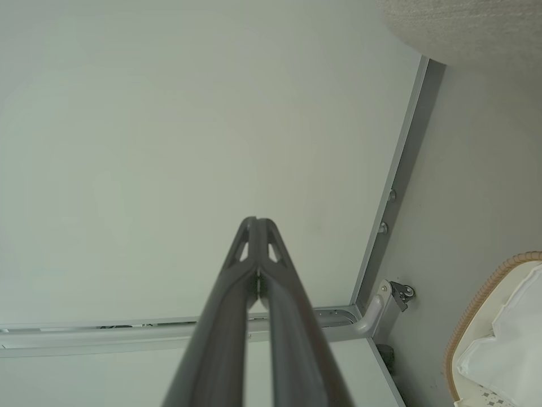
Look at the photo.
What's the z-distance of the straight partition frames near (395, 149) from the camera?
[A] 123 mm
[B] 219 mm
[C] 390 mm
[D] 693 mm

[D]

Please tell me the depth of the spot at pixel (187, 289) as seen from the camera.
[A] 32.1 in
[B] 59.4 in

[A]

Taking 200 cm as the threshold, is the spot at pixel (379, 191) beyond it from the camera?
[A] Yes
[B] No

[B]

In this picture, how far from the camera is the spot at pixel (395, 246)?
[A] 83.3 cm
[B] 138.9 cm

[A]

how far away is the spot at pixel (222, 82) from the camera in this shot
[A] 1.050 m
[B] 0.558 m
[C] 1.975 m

[B]

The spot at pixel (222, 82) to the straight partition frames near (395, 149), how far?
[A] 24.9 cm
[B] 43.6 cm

[B]

